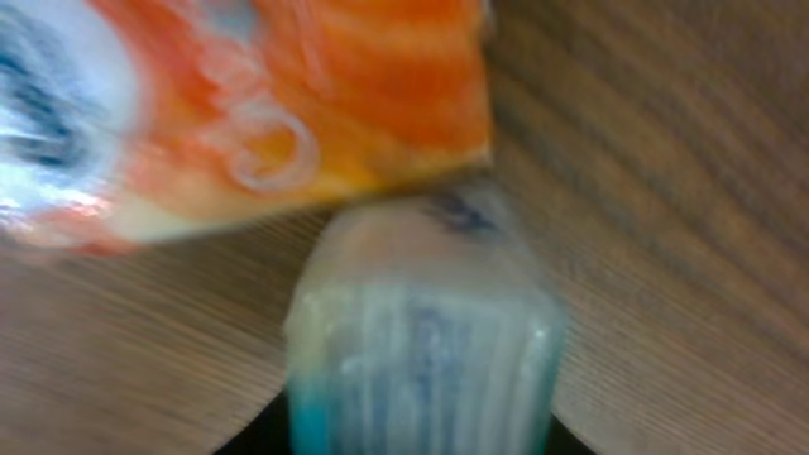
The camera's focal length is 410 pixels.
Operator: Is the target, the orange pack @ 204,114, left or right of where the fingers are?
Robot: Left
